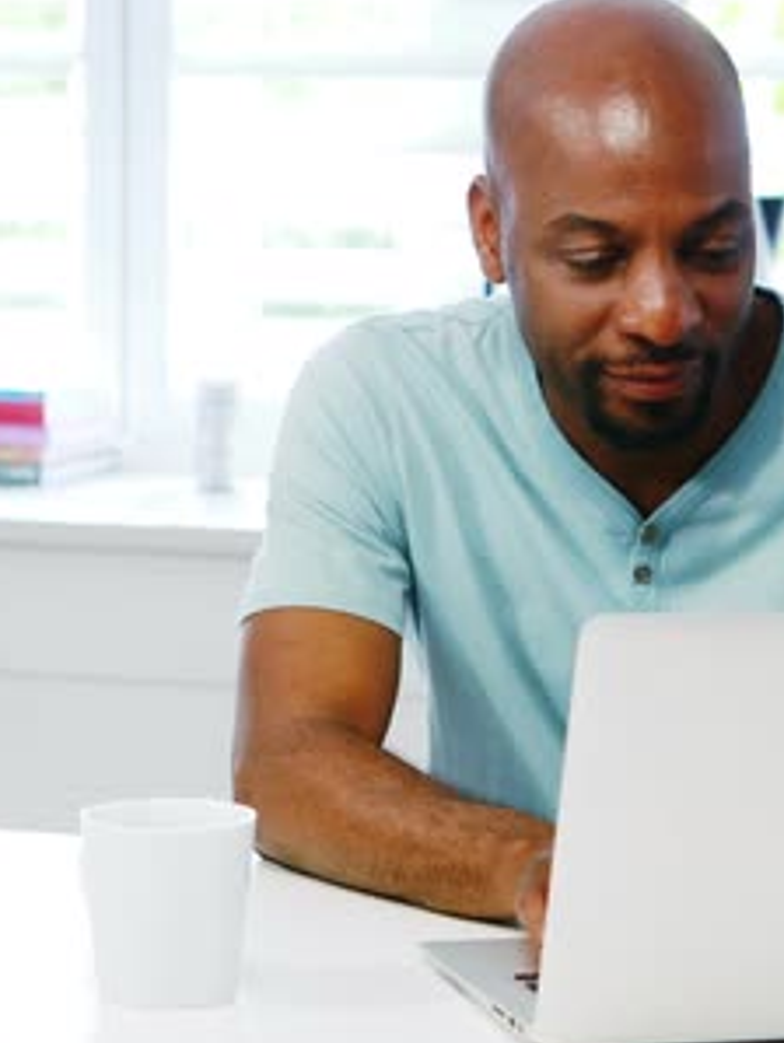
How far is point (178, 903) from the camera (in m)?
1.312
